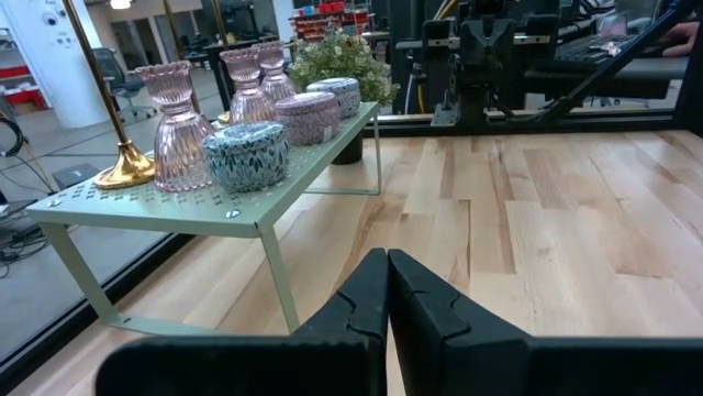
Relative to the camera, the spot at pixel (98,188) sits at a depth of 30.9 centimetres.
Taking depth into account, the spot at pixel (145,260) and the spot at pixel (442,117) are 57.4 centimetres apart.
The camera is separated from the spot at pixel (88,322) by 36.2 centimetres.
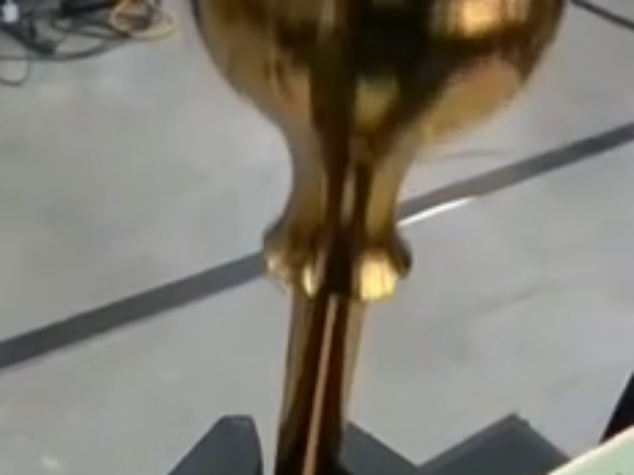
Relative to the camera, the spot at pixel (517,174) sits at a depth of 227.9 centimetres.
Taking depth into account, the spot at pixel (481,347) and the spot at pixel (374,363) are 21.5 centimetres apart.
The camera is separated from the spot at pixel (374,363) by 166.3 centimetres.
